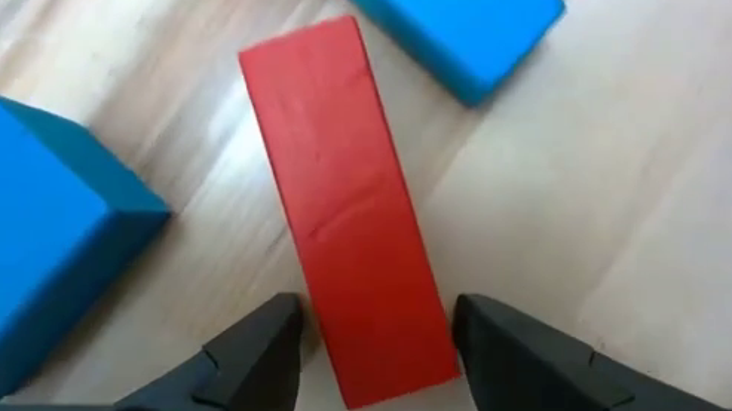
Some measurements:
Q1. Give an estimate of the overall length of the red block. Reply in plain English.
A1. About 7.0cm, I think.

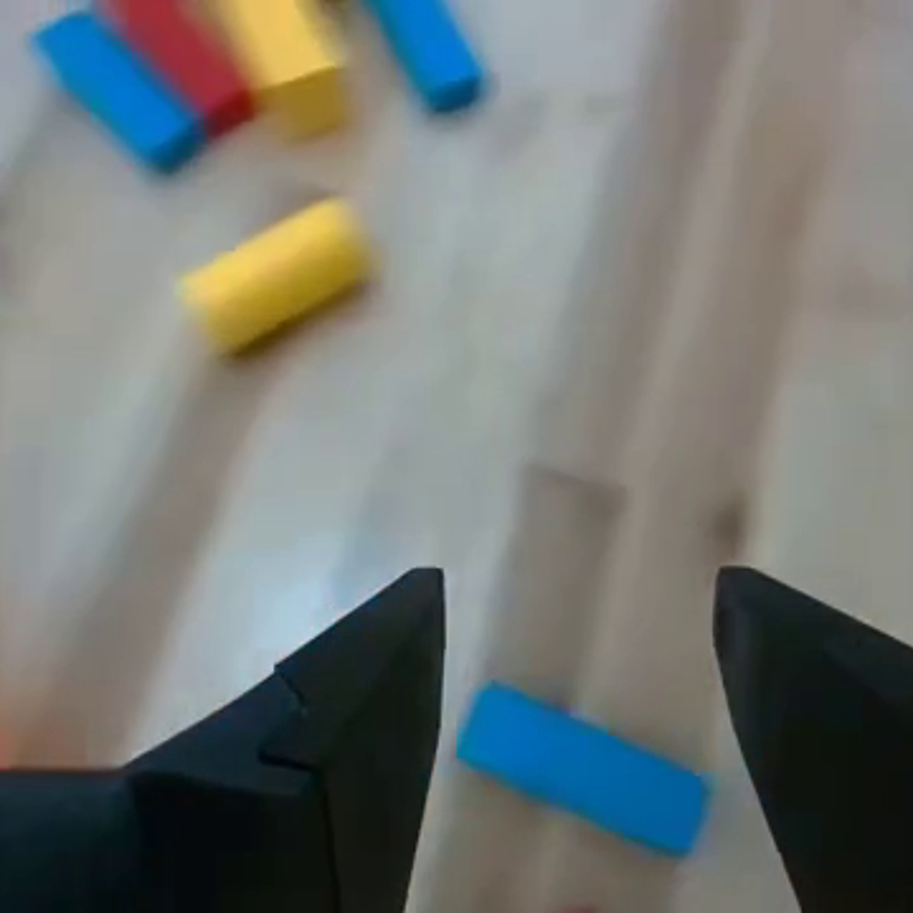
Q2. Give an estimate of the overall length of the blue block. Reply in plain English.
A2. About 7.6cm, I think.

